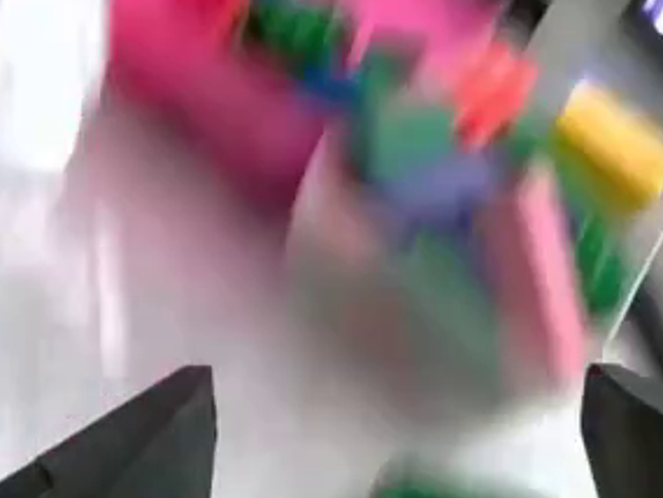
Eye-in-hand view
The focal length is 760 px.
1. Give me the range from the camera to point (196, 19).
Close to 352 millimetres.
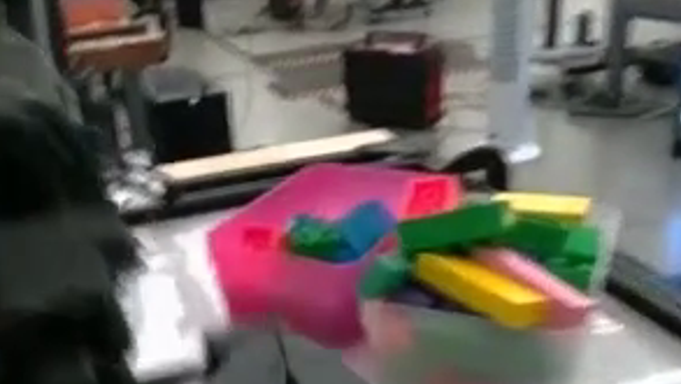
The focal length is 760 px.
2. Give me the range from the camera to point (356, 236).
Close to 601 millimetres.
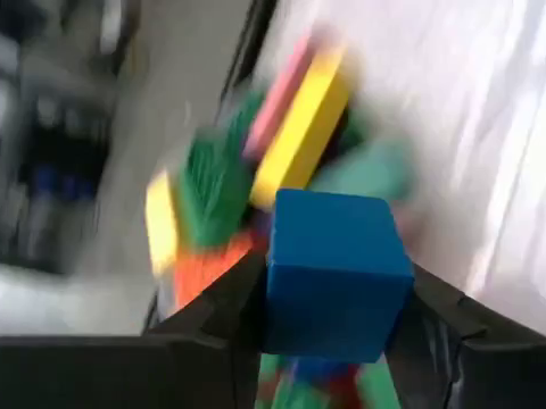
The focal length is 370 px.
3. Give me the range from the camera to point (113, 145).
Close to 2701 millimetres.
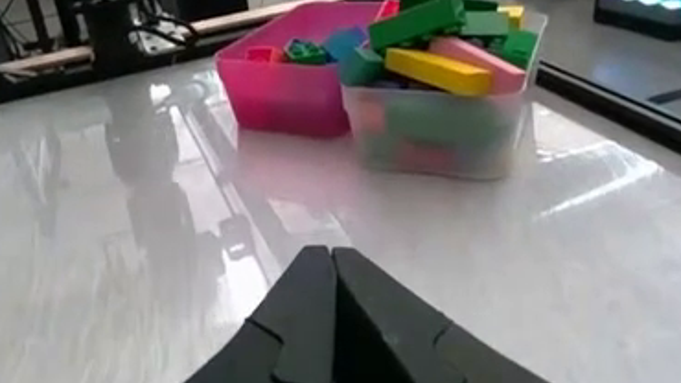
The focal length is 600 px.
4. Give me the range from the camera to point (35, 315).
Close to 338 millimetres.
